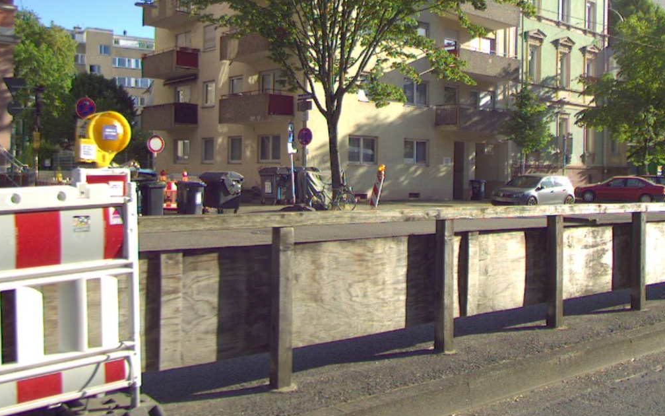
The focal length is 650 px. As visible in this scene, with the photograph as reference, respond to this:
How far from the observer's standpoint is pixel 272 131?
28791mm

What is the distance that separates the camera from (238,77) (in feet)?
100

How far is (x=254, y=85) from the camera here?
26.9m

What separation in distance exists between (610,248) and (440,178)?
26734mm

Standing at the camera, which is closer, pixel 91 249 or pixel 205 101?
pixel 91 249

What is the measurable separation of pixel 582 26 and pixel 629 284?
130 ft

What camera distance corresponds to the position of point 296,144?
27.2 meters

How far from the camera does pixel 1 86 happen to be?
18.4m

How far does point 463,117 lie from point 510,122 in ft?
7.29

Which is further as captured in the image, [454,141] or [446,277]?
[454,141]

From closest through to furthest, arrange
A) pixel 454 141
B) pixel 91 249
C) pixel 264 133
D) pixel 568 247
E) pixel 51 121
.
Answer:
pixel 91 249
pixel 568 247
pixel 264 133
pixel 454 141
pixel 51 121

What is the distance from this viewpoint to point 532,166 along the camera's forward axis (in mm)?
38685

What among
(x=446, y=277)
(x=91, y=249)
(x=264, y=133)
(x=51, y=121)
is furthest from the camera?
(x=51, y=121)

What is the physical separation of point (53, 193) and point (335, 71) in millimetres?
10910

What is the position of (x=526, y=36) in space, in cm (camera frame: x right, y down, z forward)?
(1138, -968, 3788)

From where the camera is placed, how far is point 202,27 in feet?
108

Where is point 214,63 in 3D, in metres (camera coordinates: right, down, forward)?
(-5.90, -6.92, 31.87)

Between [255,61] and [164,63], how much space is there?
20.2 ft

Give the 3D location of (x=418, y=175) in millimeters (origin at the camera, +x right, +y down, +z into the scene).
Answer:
(4220, -1571, 31922)

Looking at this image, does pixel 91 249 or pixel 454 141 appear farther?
pixel 454 141

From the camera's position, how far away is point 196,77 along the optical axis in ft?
109

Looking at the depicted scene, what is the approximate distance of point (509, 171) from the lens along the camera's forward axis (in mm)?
36958

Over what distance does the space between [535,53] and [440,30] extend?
8.97m
